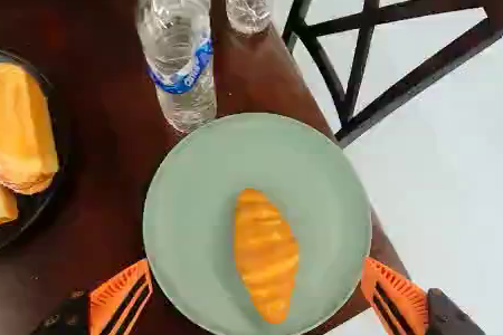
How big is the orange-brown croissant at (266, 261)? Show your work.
Physical size ≈ 12.8 cm
Edges: (266, 198), (266, 321)
Apparent size = 321 − 198 = 123 px
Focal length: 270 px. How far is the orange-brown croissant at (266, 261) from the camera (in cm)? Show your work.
Distance from the camera = focal length × physical size ÷ apparent size = 270 × 12.8 ÷ 123 = 28.1 cm
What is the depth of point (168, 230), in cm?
29.4
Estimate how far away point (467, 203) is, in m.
1.131
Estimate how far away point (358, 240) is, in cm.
31.0
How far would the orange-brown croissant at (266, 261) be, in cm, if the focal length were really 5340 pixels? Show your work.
Distance from the camera = focal length × physical size ÷ apparent size = 5340 × 12.8 ÷ 123 = 555.7 cm
